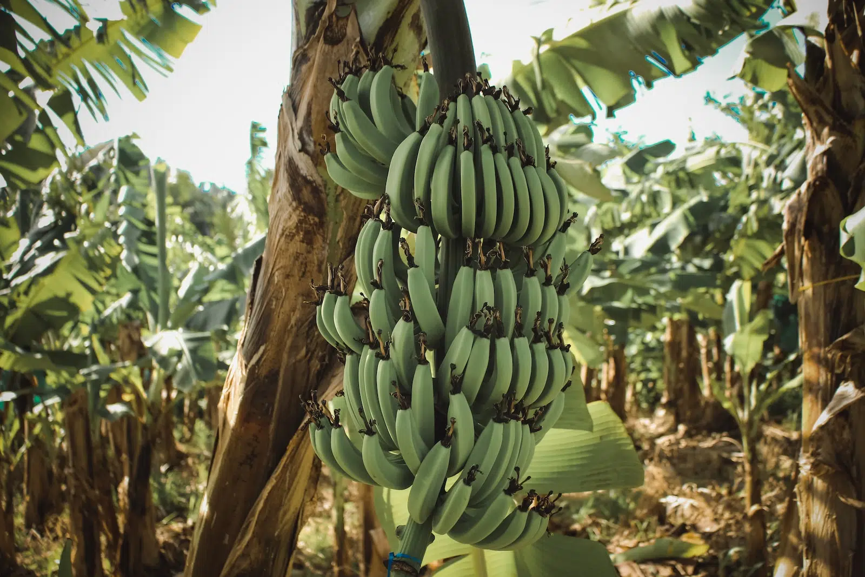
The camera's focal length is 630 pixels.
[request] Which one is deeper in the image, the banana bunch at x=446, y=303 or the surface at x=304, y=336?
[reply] surface at x=304, y=336
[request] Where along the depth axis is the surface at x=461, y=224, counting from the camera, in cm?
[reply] 108.0
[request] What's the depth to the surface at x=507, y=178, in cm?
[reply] 106.7
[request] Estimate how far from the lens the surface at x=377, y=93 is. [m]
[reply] 1.161
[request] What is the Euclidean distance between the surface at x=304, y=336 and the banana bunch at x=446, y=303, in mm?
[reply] 450
